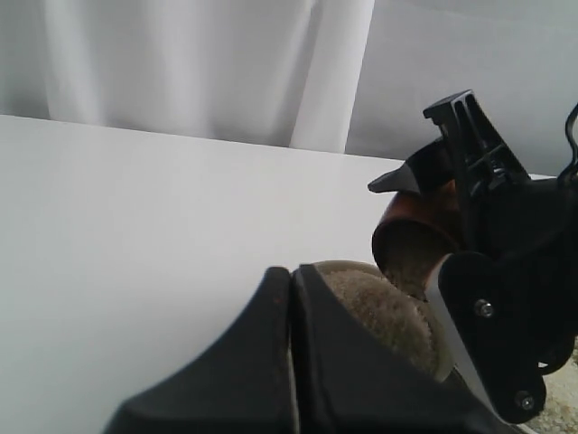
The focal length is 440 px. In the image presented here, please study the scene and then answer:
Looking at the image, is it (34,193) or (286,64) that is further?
(286,64)

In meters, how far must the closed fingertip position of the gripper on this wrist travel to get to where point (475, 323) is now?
0.094

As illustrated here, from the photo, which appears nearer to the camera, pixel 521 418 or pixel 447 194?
pixel 521 418

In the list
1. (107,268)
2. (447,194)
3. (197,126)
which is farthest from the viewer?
(197,126)

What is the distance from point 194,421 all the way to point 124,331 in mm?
325

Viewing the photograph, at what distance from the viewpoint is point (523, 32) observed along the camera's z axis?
62.8 cm

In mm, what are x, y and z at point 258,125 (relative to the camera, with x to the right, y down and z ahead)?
(-45, -113, 700)

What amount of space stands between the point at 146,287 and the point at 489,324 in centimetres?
29.1

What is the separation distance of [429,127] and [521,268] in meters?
0.563

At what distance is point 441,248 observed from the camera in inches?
9.89

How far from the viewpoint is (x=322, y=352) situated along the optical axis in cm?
7.5

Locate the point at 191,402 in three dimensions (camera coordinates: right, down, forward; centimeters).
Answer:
(-1.2, 2.5, 5.5)

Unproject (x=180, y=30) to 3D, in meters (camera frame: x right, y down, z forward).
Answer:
(-0.148, -0.229, 0.616)

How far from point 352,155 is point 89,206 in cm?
38.8

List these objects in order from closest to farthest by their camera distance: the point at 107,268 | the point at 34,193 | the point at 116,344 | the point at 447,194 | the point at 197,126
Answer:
the point at 447,194
the point at 116,344
the point at 107,268
the point at 34,193
the point at 197,126

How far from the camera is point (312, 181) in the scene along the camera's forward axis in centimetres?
60.3

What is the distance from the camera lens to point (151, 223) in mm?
467

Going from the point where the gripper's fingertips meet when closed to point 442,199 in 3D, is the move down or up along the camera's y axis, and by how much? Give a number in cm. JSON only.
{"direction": "up", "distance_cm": 3.1}

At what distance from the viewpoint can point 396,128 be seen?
27.96 inches

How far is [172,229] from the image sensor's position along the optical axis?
464 millimetres

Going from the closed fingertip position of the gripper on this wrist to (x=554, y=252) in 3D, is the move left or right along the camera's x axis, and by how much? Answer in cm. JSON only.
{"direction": "right", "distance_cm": 10.2}

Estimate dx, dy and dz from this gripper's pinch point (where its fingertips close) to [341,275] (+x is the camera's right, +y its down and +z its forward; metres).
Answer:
(0.043, 0.032, 0.244)

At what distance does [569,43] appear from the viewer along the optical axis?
0.637 m

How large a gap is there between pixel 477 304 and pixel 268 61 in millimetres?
530

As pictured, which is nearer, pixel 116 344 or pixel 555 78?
pixel 116 344

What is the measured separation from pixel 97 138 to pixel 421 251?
52.6 cm

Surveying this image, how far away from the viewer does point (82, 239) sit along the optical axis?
0.435 m
